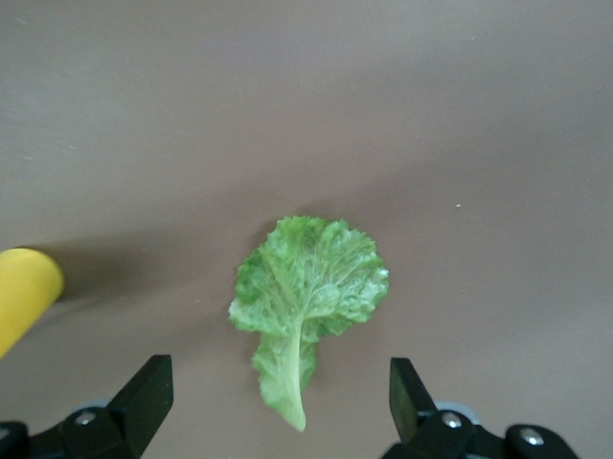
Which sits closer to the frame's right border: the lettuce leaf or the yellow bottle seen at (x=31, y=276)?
the lettuce leaf
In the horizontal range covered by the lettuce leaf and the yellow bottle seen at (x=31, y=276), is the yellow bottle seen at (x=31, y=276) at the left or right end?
left
